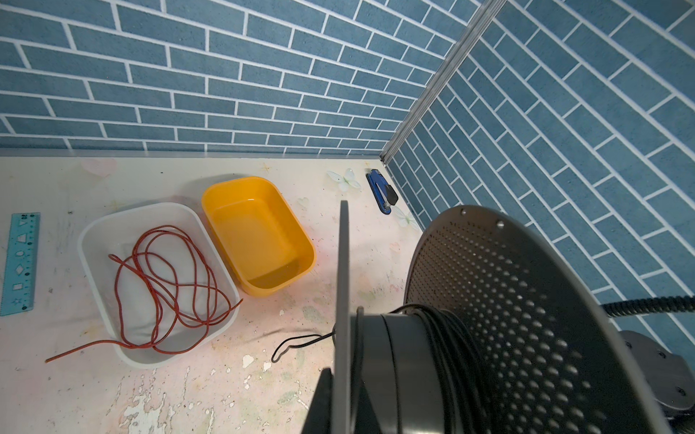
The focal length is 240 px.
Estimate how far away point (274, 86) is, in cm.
57.0
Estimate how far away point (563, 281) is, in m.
0.071
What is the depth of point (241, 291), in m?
0.485
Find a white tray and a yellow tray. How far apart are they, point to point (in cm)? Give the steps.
White tray: pixel (112, 234), depth ~ 41.1 cm
Yellow tray: pixel (269, 254), depth ~ 54.4 cm
Offset across the image ~ 23.0 cm
Depth offset = 54.4 - 41.1 = 13.3 cm
Total distance = sqrt(offset across the image**2 + depth offset**2) = sqrt(23.0**2 + 13.3**2) = 26.6 cm
